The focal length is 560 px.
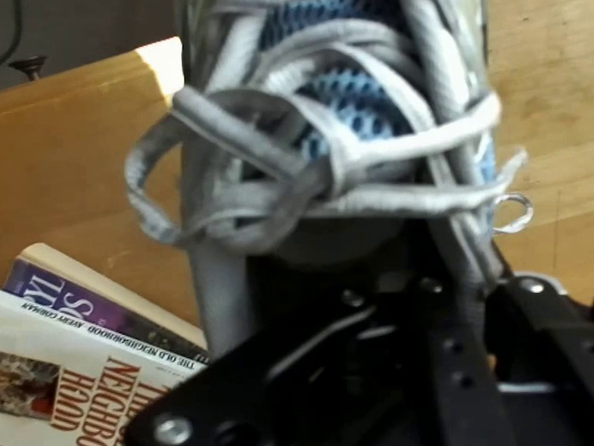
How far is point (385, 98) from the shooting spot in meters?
0.10

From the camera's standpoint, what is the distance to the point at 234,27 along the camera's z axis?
0.12 m

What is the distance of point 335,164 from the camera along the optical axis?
0.315ft

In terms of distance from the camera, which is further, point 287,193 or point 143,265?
point 143,265

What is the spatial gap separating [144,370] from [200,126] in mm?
316

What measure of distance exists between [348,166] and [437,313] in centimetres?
3.7

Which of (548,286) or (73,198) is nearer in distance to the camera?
(548,286)

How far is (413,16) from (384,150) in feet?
0.09

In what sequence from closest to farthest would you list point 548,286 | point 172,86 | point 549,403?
point 549,403
point 548,286
point 172,86

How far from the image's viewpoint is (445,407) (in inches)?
3.14

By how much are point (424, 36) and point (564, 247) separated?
34.1 cm

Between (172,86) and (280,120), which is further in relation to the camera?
(172,86)

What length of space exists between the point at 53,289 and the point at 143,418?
0.33 metres

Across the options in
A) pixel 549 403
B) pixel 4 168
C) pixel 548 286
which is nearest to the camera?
pixel 549 403

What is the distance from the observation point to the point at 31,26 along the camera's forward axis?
1091 millimetres

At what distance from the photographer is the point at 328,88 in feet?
0.35

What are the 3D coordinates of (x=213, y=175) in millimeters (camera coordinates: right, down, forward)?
(-16, -9, 111)

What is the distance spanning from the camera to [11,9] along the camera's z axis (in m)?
1.08

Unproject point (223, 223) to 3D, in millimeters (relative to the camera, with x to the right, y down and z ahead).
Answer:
(-14, 0, 109)

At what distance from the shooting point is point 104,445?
1.332 feet

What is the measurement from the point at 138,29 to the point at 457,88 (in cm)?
109.1

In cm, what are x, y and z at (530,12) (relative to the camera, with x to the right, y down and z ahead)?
(15.0, -13.6, 34.3)

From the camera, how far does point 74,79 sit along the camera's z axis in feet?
1.24
